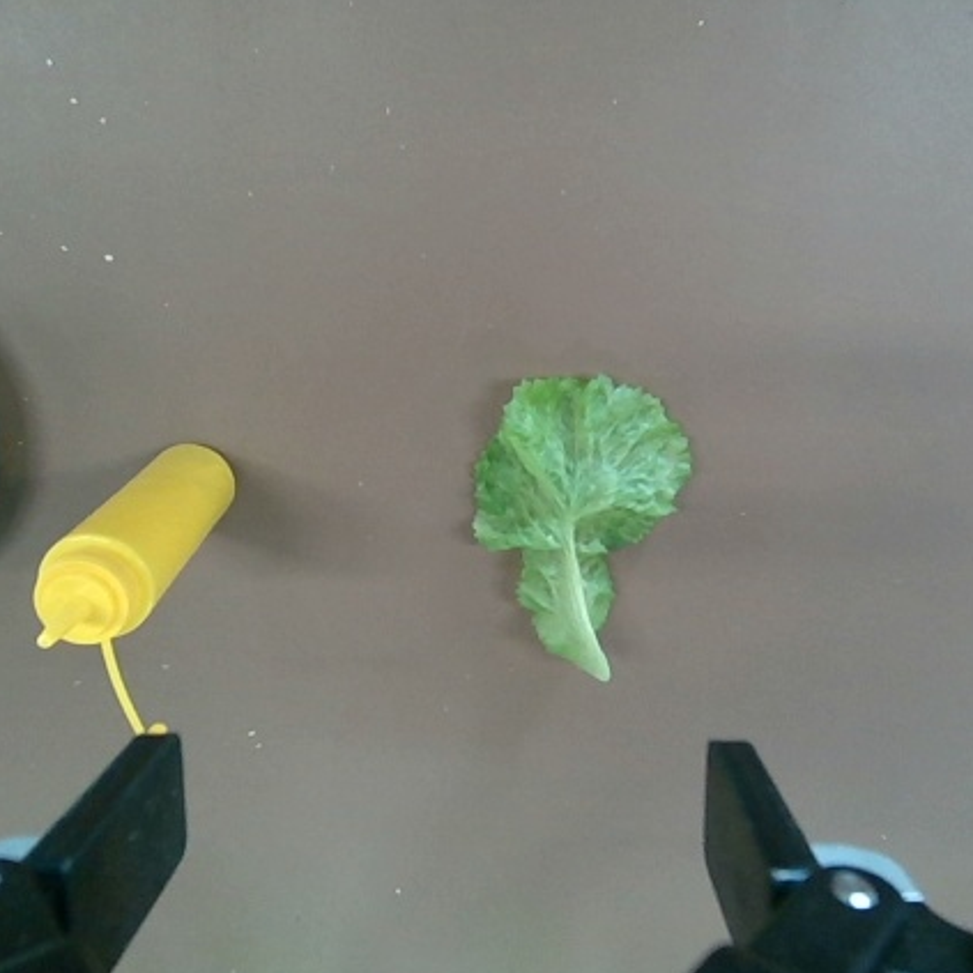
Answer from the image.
Q1. how far to the lettuce leaf at pixel x=576, y=479 from the fingertips
A) 64 cm
B) 33 cm
C) 9 cm
D) 17 cm
A1. B)

